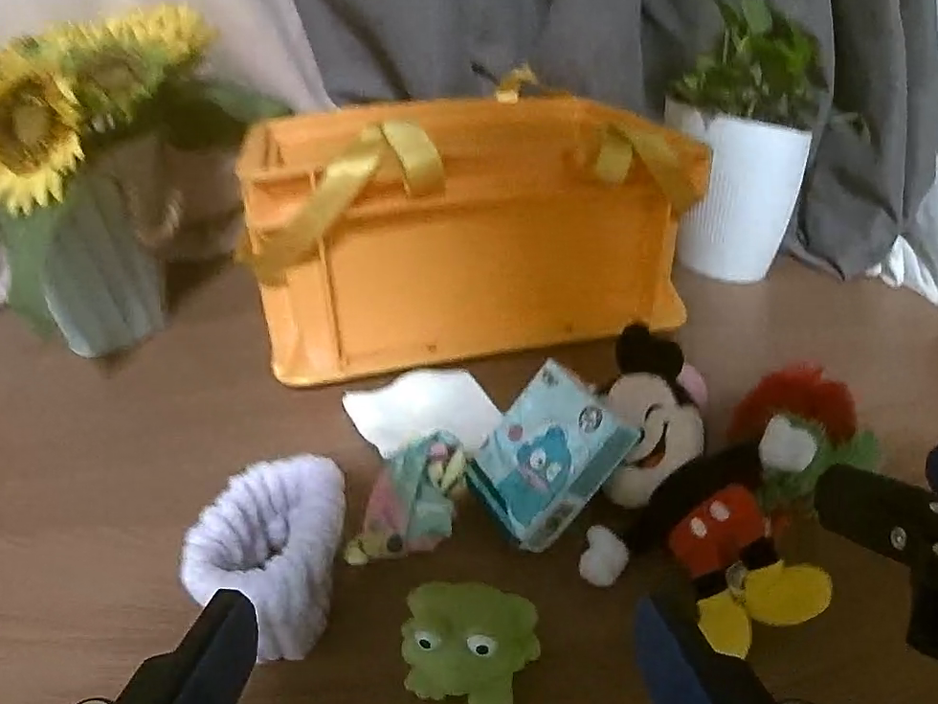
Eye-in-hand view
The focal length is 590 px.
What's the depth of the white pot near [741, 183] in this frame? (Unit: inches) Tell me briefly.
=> The camera is separated from the white pot near [741, 183] by 16.0 inches.
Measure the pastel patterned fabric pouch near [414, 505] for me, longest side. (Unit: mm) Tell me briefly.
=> The estimate for the length of the pastel patterned fabric pouch near [414, 505] is 59 millimeters.
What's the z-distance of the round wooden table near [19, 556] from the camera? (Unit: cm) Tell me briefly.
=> The round wooden table near [19, 556] sits 26.5 centimeters from the camera.
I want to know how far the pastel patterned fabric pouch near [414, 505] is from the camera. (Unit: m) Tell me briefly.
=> The distance from the camera to the pastel patterned fabric pouch near [414, 505] is 0.247 meters.
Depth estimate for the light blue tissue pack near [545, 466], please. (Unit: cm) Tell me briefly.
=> The distance between the lens and the light blue tissue pack near [545, 466] is 24.4 centimeters.
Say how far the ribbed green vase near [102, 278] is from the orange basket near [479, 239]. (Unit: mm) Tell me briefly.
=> The ribbed green vase near [102, 278] and the orange basket near [479, 239] are 276 millimeters apart.
